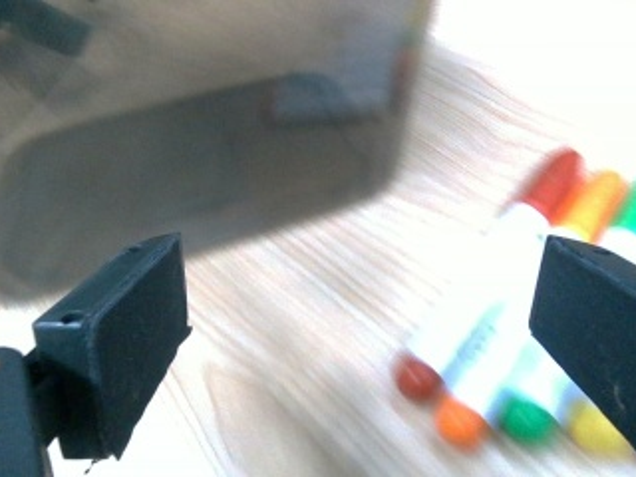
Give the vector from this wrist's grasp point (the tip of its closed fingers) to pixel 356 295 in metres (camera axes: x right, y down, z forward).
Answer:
(0.007, 0.016, 0.057)

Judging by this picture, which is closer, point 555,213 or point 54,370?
point 54,370

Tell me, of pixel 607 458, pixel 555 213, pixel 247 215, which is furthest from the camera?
pixel 247 215

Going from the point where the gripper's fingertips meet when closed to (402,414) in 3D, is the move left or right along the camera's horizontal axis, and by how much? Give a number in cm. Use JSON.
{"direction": "right", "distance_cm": 1.9}

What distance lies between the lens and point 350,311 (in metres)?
0.165

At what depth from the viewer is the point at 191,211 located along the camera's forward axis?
18.7 cm

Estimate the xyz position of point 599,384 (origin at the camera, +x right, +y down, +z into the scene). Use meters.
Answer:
(0.048, 0.025, 0.074)

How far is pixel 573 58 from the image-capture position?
265 mm

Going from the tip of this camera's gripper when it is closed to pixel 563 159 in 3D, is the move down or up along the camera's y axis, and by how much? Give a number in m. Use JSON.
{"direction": "up", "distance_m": 0.041}

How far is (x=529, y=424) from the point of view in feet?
0.411

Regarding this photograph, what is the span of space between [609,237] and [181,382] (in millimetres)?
166

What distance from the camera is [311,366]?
6.00 inches

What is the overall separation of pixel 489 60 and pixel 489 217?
0.134m

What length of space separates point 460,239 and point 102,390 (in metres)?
0.153

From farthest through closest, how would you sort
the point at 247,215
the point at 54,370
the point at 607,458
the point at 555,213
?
the point at 247,215 > the point at 555,213 > the point at 607,458 > the point at 54,370

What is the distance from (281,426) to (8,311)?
125mm

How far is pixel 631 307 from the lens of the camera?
0.068 meters

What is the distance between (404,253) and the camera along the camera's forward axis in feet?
0.591

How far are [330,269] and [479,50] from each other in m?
0.194

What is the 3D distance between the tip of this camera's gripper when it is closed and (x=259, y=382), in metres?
0.064

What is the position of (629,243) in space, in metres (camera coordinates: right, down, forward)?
(0.114, 0.002, 0.158)

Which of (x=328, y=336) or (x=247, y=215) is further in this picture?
(x=247, y=215)

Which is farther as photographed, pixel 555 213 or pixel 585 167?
pixel 585 167

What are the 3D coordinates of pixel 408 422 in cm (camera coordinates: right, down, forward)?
(2.9, 5.9, 13.8)

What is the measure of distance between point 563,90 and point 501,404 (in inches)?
7.71

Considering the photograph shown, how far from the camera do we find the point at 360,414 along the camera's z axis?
0.462ft

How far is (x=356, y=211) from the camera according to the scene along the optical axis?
197 mm
